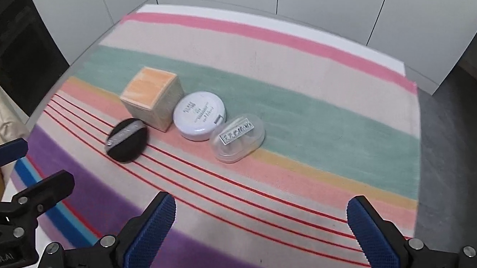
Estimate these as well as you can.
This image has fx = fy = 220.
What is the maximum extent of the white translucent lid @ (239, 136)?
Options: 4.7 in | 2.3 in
2.3 in
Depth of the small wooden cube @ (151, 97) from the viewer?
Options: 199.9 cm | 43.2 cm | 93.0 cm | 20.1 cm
20.1 cm
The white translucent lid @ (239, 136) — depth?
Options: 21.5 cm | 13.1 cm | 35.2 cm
21.5 cm
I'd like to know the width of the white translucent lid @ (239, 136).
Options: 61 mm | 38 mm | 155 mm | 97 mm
38 mm
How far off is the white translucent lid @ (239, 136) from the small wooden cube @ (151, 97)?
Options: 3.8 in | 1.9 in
3.8 in
